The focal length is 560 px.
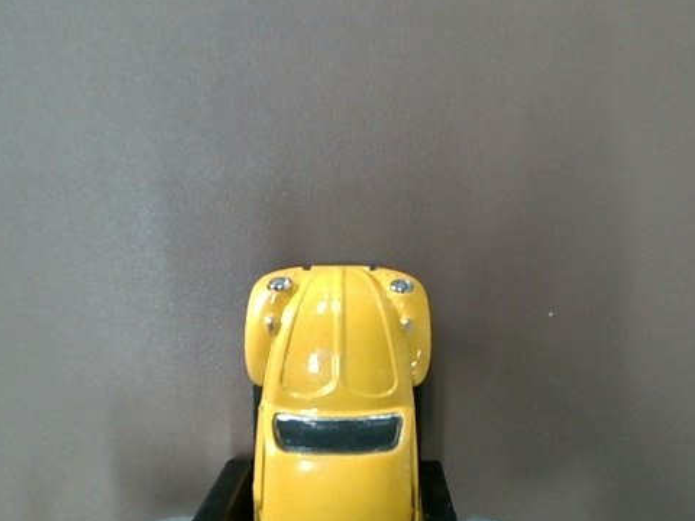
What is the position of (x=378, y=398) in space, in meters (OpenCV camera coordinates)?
(0.007, 0.031, 0.125)

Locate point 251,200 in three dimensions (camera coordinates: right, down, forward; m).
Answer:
(-0.027, -0.017, 0.157)

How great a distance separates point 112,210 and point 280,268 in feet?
0.157

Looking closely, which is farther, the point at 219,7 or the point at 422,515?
the point at 219,7

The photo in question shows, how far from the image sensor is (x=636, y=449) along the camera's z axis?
165mm

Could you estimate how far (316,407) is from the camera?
124mm

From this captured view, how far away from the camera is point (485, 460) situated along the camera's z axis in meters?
0.162

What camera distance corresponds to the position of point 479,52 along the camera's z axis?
0.161 metres

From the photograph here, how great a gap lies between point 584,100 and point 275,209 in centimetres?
9.5

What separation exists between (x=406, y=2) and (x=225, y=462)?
5.49 inches

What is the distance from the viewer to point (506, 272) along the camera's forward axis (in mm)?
162

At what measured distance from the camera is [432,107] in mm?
160

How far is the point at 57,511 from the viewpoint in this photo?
15.4cm

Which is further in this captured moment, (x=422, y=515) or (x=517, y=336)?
(x=517, y=336)

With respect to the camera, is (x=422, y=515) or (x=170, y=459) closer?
(x=422, y=515)

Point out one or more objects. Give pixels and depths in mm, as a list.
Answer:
- car (338,431): 123 mm

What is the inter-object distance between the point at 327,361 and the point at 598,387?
0.292 feet

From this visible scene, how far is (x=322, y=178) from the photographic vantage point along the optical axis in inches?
6.23
